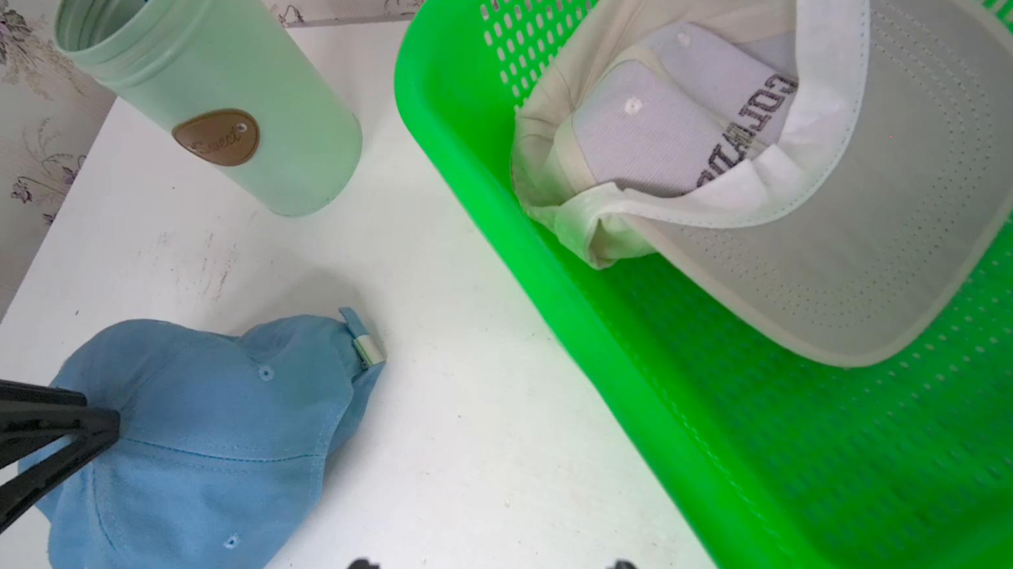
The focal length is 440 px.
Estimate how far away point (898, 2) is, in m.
0.21
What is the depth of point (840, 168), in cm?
21.1
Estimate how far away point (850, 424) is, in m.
0.20
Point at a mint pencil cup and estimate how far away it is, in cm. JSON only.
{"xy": [197, 55], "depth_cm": 24.6}
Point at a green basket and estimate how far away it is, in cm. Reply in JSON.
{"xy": [889, 498], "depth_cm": 19.3}
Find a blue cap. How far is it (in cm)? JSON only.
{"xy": [179, 511], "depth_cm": 20.5}
